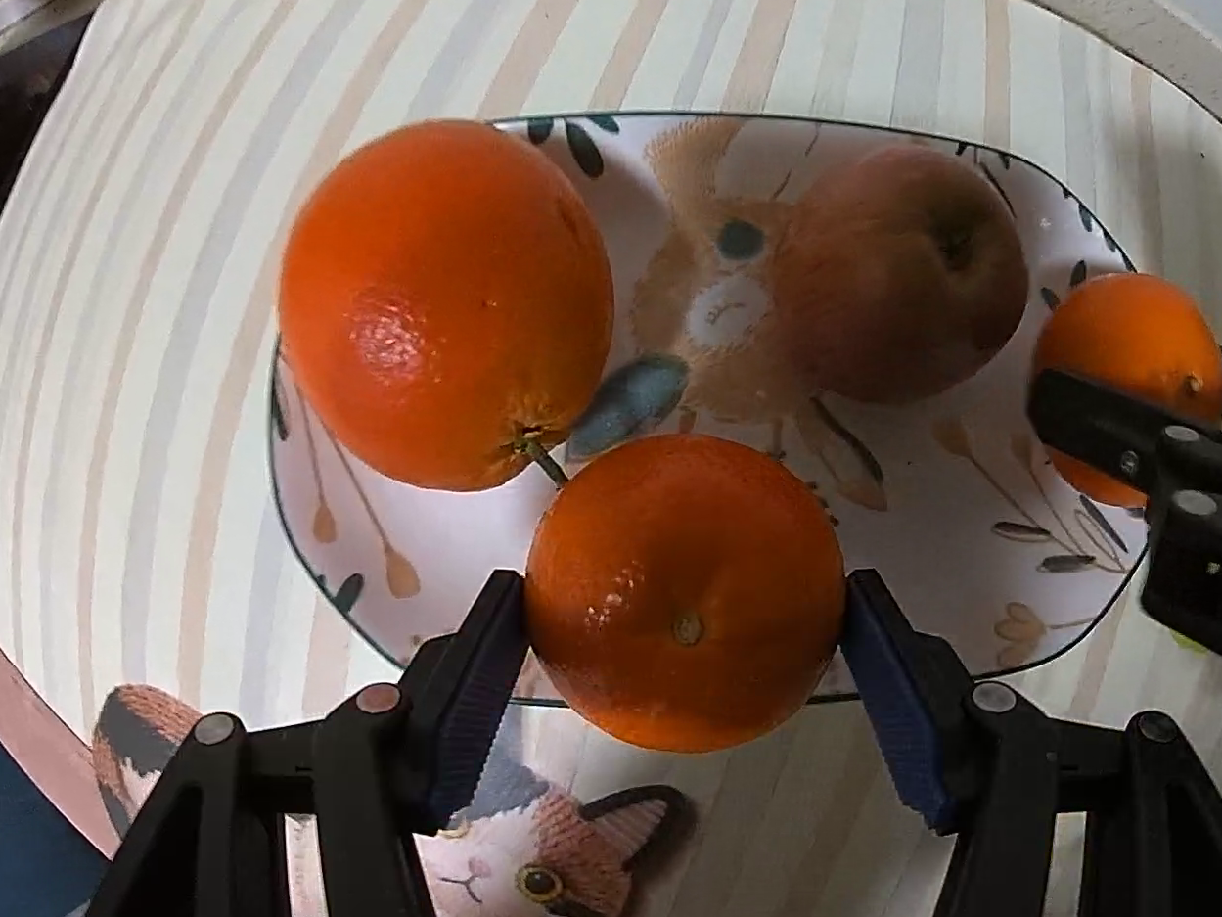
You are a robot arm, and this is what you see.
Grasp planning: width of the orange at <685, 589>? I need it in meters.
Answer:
0.057 meters
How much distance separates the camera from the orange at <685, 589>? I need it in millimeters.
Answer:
91 millimeters
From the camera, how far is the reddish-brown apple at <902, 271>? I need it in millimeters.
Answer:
109 millimeters
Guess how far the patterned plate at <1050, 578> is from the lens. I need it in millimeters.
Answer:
154 millimeters
